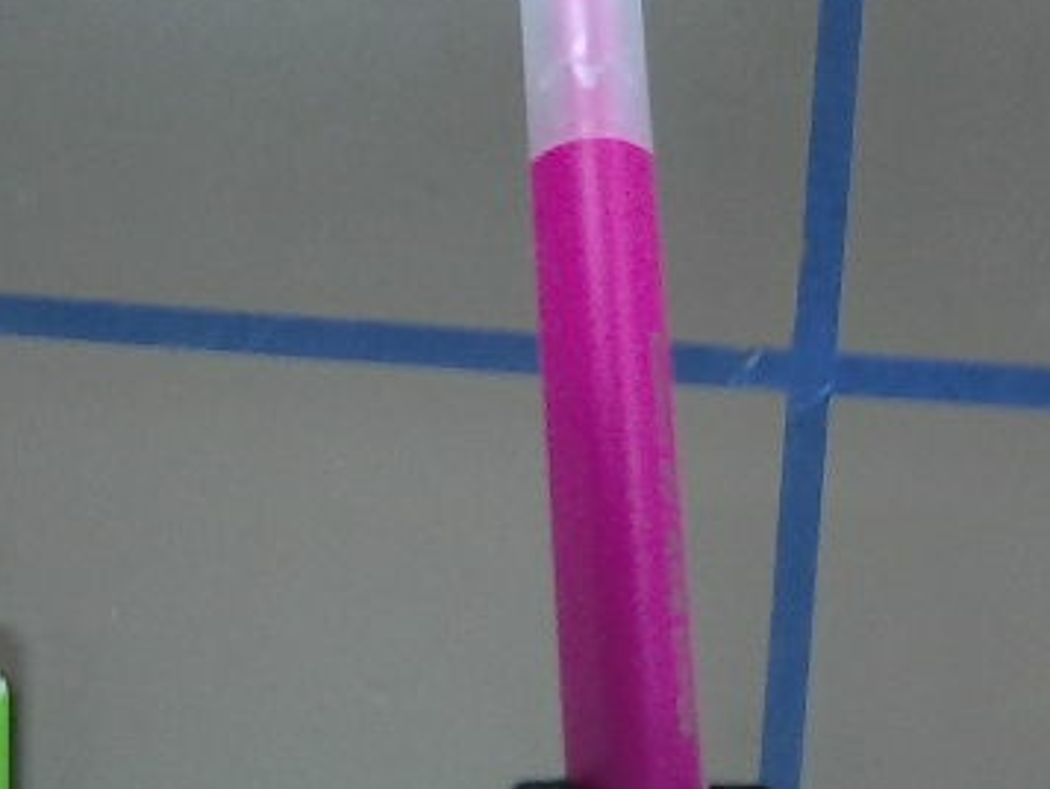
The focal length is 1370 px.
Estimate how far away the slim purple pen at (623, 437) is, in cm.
15.6
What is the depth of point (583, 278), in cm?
16.0
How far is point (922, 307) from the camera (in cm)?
31.7
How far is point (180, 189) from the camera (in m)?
0.323
